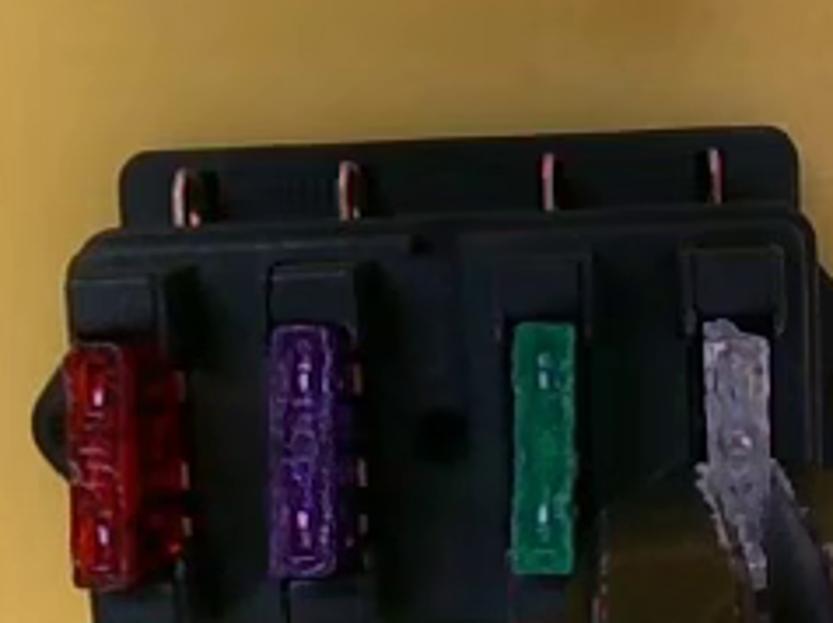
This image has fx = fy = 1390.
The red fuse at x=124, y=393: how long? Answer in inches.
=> around 0.8in
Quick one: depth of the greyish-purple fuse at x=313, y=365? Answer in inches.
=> around 4.5in
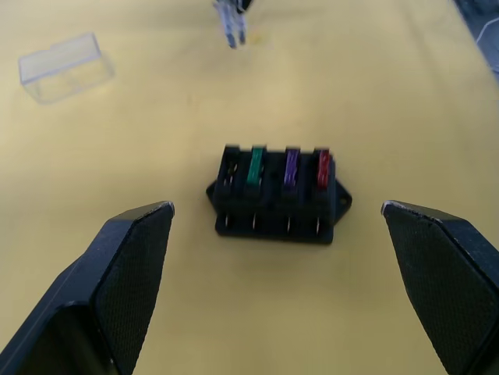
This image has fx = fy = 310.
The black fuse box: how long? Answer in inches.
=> around 3.3in
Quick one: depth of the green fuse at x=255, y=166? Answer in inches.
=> around 6.2in
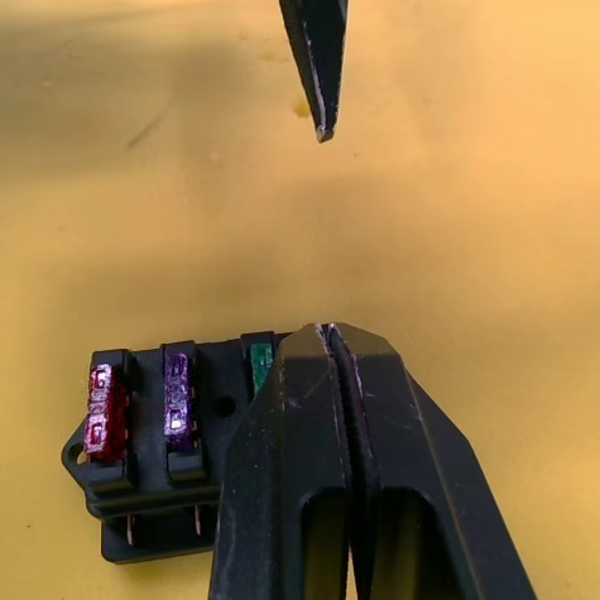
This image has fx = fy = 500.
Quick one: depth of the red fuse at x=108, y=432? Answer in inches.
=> around 4.1in
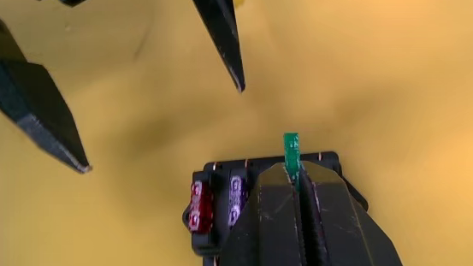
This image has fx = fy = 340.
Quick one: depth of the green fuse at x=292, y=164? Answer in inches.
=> around 3.7in
